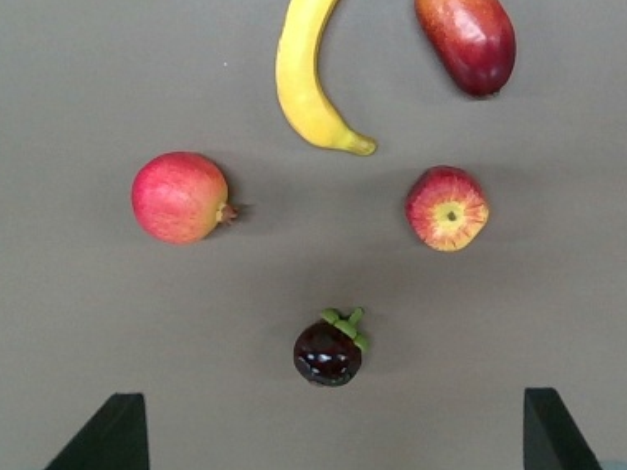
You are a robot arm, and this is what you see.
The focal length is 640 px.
What distance is the oblong red-yellow fruit @ (464, 20) from the robot's fingertips?
A: 82.2 cm B: 37.8 cm
=> B
What distance is the apple @ (446, 206) from the robot's fingertips?
A: 35.8 cm B: 14.6 cm C: 9.3 cm D: 22.8 cm
=> A
What distance is the curved yellow banana @ (306, 106) from the robot's fingertips?
A: 73.2 cm B: 38.5 cm
=> B
